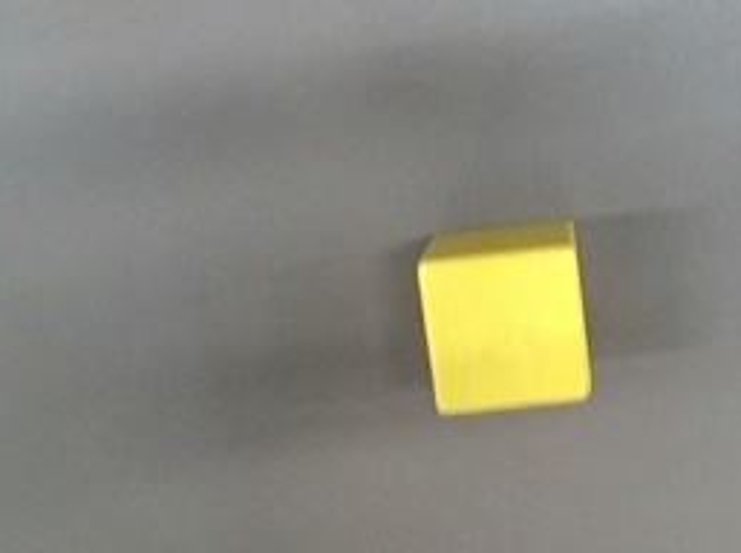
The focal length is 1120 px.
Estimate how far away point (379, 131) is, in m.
0.386
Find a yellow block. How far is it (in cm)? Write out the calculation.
Position in the image: (500, 292)
Edges: (493, 228), (513, 408)
Span in the image = sqrt((513 - 493)^2 + (408 - 228)^2) = 181 px
True span ≈ 5.9 cm
Depth = focal length * true span / span in the image = 1120 * 5.9 / 181 = 36.5 cm
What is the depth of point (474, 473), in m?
0.406
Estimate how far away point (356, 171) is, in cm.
38.9
